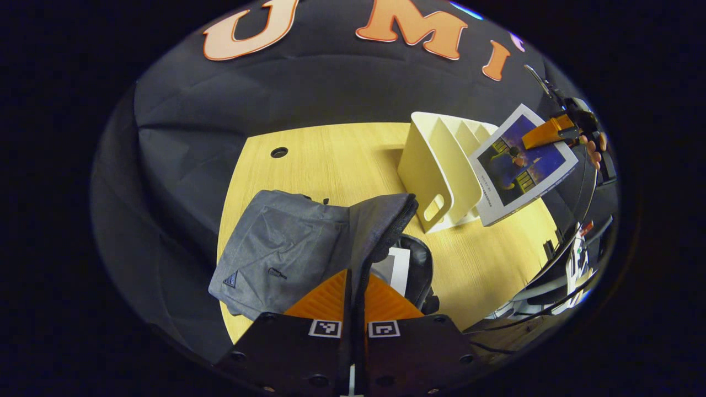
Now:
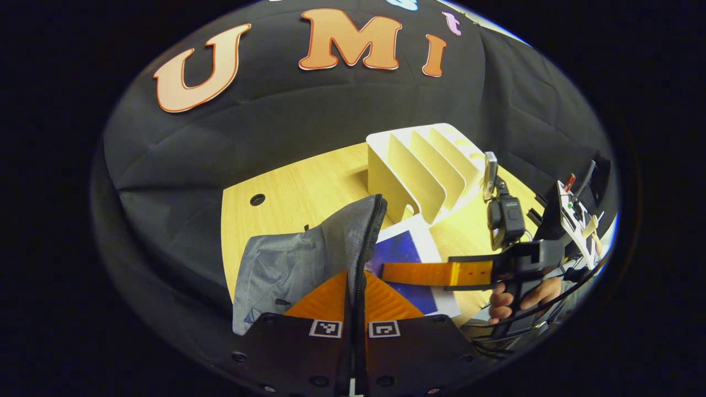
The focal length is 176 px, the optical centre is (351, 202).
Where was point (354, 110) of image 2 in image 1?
[405, 86]
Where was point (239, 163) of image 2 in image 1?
[270, 114]
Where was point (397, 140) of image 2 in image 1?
[444, 126]
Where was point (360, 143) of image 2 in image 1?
[402, 121]
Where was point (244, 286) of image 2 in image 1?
[237, 241]
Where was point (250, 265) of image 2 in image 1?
[251, 220]
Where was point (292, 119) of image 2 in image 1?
[338, 81]
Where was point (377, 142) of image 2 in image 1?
[422, 121]
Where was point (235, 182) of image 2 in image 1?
[262, 132]
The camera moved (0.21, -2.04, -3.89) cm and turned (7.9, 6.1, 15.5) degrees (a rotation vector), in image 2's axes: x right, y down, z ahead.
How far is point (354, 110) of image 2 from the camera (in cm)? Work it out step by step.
In image 1: (405, 86)
Lens distortion: too large to triangulate
Depth ≈ 57.8 cm
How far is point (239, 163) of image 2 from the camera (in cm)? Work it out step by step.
In image 1: (270, 114)
Lens distortion: too large to triangulate
Depth ≈ 51.8 cm
